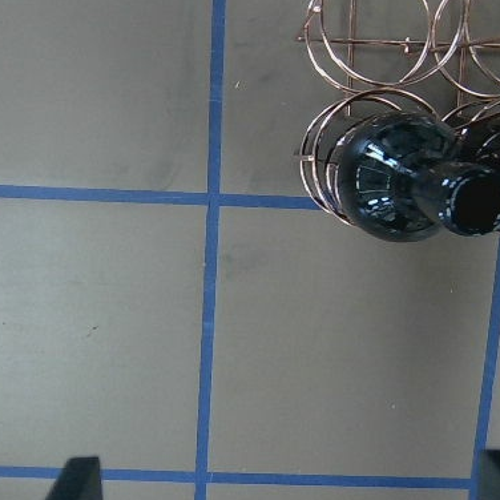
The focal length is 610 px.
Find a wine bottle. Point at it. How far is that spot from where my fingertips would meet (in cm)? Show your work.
Where the fingertips would meet: at (286, 466), depth ≈ 16.0 cm
Wine bottle: at (400, 180), depth ≈ 30.6 cm
Ahead = object depth - fingertip depth = 30.6 - 16.0 = 14.6 cm
Right of the fingertips ≈ 6.7 cm
Down from the fingertips ≈ -8.7 cm
Straight-line distance = sqrt(ahead^2 + right^2 + down^2) = sqrt(14.6^2 + 6.7^2 + (-8.7)^2) = 18.3 cm
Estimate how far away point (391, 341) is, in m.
0.510
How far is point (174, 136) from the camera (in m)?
0.479
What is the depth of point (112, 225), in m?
0.489
